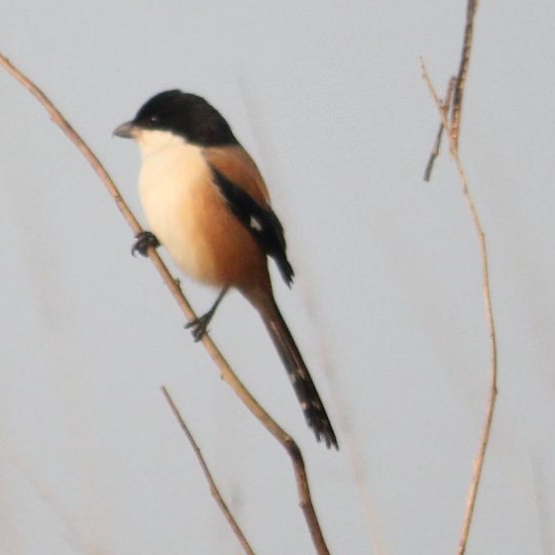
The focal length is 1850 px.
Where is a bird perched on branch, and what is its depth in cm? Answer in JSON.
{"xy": [217, 222], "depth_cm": 107.9}
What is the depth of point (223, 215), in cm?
108.2
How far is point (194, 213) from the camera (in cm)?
107.4
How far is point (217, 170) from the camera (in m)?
1.091
